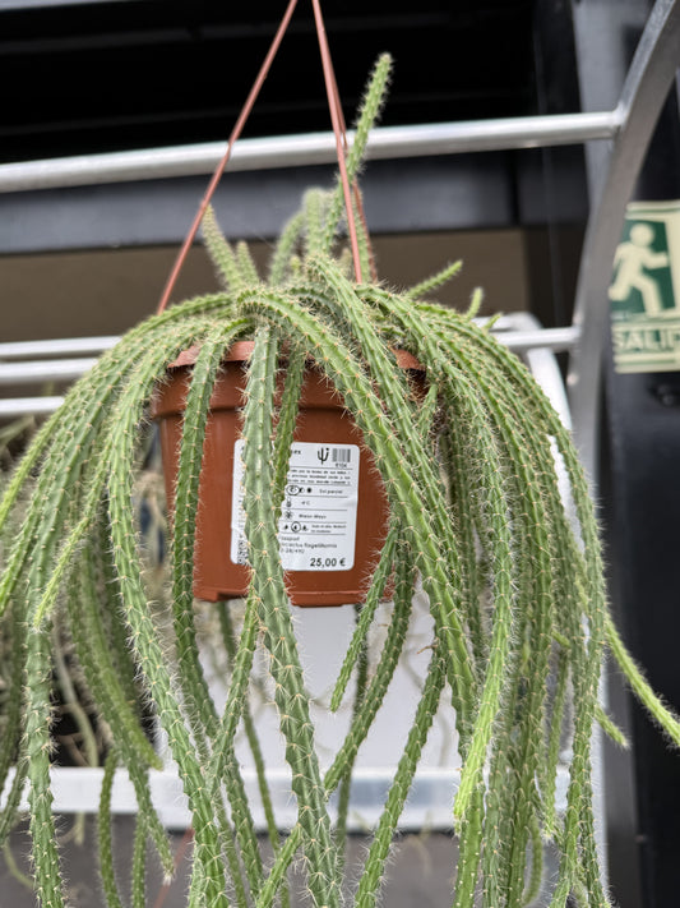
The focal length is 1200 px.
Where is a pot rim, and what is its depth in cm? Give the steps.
Position in the image: (249, 346)
Edge pixels: (177, 356), (422, 367)
Span in pixels = √((422 - 177)² + (367 - 356)²) = 245 px
Real span ≈ 12.7 cm
Depth = focal length × real span / span in pixels = 1200 × 12.7 / 245 = 62.2 cm
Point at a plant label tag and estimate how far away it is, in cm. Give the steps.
Position in the image: (308, 507)
Edge pixels: (281, 562), (343, 445)
Span in pixels = √((343 - 281)² + (562 - 445)²) = 132 px
Real span ≈ 7.0 cm
Depth = focal length × real span / span in pixels = 1200 × 7.0 / 132 = 63.6 cm
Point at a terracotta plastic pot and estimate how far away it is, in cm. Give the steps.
Position in the image: (313, 489)
Edge pixels: (172, 364), (364, 597)
Span in pixels = √((364 - 172)² + (597 - 364)²) = 302 px
Real span ≈ 15.9 cm
Depth = focal length × real span / span in pixels = 1200 × 15.9 / 302 = 63.2 cm
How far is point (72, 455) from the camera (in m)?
0.597
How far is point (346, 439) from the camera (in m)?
0.641
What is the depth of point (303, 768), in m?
0.495
